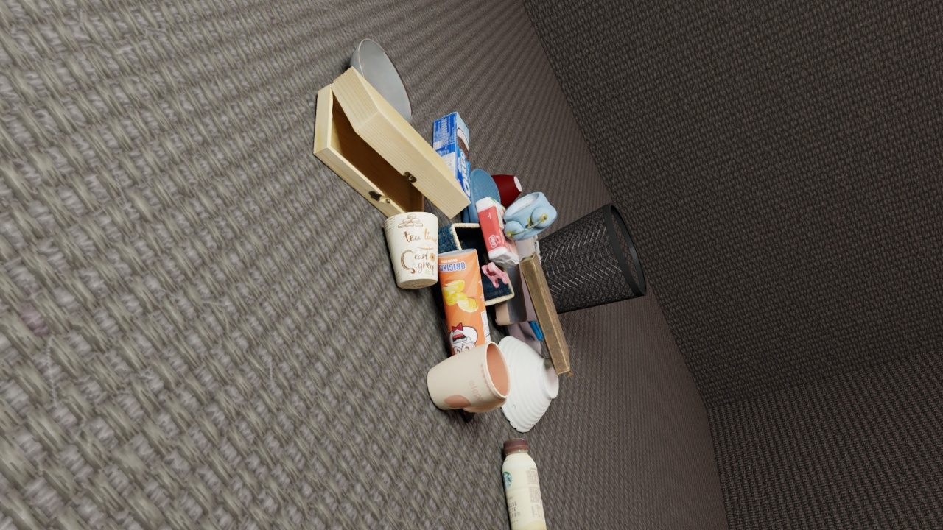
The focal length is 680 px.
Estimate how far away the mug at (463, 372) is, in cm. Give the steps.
Endpoints: (426, 379), (510, 379)
Actual span: about 12.1 cm
Span in pixels = 510 - 426 = 84 px
Distance = focal length * actual span / span in pixels = 680 * 12.1 / 84 = 98.0 cm
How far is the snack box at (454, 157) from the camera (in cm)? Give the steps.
Endpoints: (454, 111), (469, 199)
Actual span: about 17.2 cm
Span in pixels = sqrt((469 - 454)^2 + (199 - 111)^2) = 89 px
Distance = focal length * actual span / span in pixels = 680 * 17.2 / 89 = 131.4 cm
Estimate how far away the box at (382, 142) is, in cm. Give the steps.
Endpoints: (322, 87), (451, 218)
Actual span: about 27.7 cm
Span in pixels = sqrt((451 - 322)^2 + (218 - 87)^2) = 184 px
Distance = focal length * actual span / span in pixels = 680 * 27.7 / 184 = 102.4 cm
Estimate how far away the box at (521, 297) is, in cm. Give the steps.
Endpoints: (518, 240), (514, 323)
Actual span: about 16.1 cm
Span in pixels = sqrt((518 - 514)^2 + (323 - 240)^2) = 83 px
Distance = focal length * actual span / span in pixels = 680 * 16.1 / 83 = 131.9 cm
